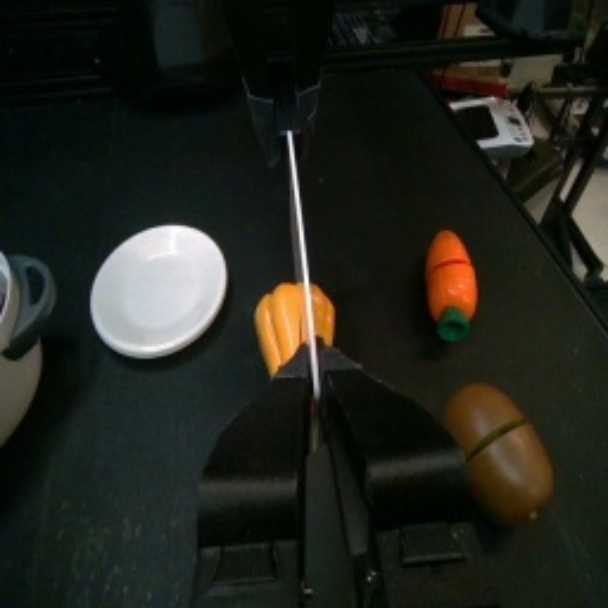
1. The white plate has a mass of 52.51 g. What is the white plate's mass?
52.51 g
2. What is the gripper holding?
A thin blade, like a knife
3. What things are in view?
A white plate, a toy carrot, a yellow-orange ribbed toy vegetable, a brown oval toy, part of a pot and a thin blade in a black gripper are in view.
4. Could you work out the distance between the white plate at (162, 286) and the carrot at (452, 279), in inches?
9.2 inches.
5. what's the real distance the spot at pixel (419, 224) to the brown potato at (499, 445)
Report lengths in inches.
7.9 inches.
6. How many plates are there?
There is one plate.
